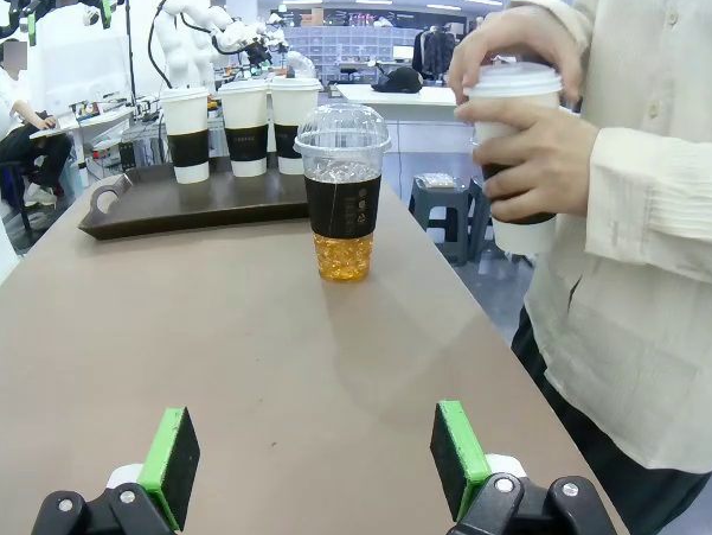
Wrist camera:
Is distance camera to the point at 46,403 smaller than 10 centimetres? Return JSON.

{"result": false}

Depth check: which is nearer the camera, the point at 127,311 or the point at 396,23? Return JSON.

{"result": "point at 127,311"}

What's the as-the-crow-flies distance from the point at 622,363 to the point at 127,311? Report lengths in cm. Return JSON.

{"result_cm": 48.4}

Estimate how far from the lens the point at 622,363 is. Report lengths in cm. Return JSON.

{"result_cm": 32.2}

Find the distance between the point at 276,434 and the camera. Report lengths in cm. Return JSON.

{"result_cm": 27.9}

is the point at 662,324 further away than 20 centimetres from cam
Return JSON.

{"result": true}

